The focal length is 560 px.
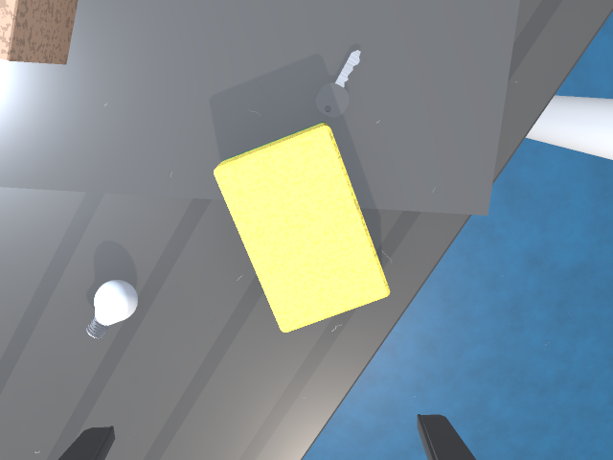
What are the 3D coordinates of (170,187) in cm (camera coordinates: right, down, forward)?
(-8.6, -2.7, 35.4)

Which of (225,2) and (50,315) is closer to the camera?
(225,2)

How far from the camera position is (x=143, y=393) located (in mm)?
393

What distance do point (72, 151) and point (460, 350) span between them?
1185mm

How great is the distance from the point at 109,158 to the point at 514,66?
0.254 metres

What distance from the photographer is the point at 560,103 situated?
3.219ft

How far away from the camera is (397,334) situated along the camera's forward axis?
1.346 m

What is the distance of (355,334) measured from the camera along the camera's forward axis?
1.258ft

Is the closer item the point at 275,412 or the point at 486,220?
the point at 275,412

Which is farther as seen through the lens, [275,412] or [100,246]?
[275,412]

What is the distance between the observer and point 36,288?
37.2cm

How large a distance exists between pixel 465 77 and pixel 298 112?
10.3 cm

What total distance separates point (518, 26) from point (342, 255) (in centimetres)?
17.1

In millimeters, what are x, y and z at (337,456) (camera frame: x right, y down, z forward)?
(79, 576, 1431)

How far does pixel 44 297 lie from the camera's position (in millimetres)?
373

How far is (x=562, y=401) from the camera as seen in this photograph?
1.398 metres

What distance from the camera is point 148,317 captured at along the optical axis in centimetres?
37.8
